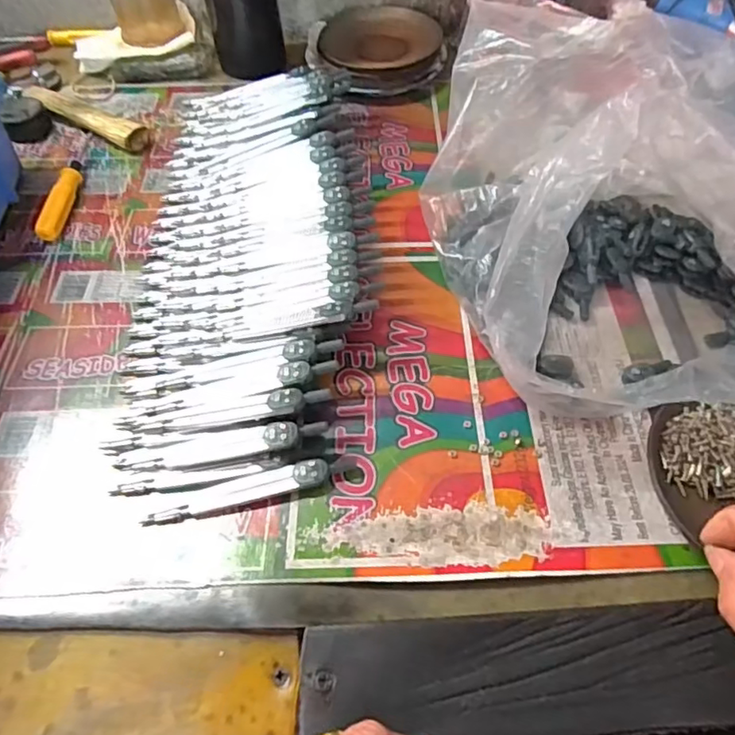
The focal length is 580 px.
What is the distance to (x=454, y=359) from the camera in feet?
1.191

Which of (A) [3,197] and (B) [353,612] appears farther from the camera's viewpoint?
(A) [3,197]

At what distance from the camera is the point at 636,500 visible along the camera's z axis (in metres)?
0.305

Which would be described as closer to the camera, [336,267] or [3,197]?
[336,267]

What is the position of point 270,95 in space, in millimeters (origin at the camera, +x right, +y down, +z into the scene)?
(-81, -229, 488)

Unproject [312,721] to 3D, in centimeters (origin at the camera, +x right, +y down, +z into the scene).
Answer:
(-2.3, 14.9, 25.0)

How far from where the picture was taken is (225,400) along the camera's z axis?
1.075 ft

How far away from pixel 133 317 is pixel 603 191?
340 mm

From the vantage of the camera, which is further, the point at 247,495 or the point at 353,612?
the point at 247,495

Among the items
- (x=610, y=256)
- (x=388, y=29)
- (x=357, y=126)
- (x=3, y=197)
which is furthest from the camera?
(x=388, y=29)

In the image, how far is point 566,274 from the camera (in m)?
0.388

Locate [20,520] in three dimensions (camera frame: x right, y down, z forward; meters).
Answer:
(-0.177, 0.078, 0.309)

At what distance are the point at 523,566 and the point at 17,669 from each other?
0.238m

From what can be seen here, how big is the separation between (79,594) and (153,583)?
0.116ft

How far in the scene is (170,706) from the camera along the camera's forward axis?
261 mm

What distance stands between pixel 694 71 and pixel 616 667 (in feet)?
1.270

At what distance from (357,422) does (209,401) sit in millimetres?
85

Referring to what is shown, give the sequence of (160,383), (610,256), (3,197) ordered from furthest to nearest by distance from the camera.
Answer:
(3,197), (610,256), (160,383)

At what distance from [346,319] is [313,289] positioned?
0.111 feet

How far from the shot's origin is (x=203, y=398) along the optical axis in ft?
1.094

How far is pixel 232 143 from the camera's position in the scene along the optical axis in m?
0.463

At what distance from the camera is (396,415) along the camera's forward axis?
341 mm

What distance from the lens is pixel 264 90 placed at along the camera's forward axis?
1.628ft
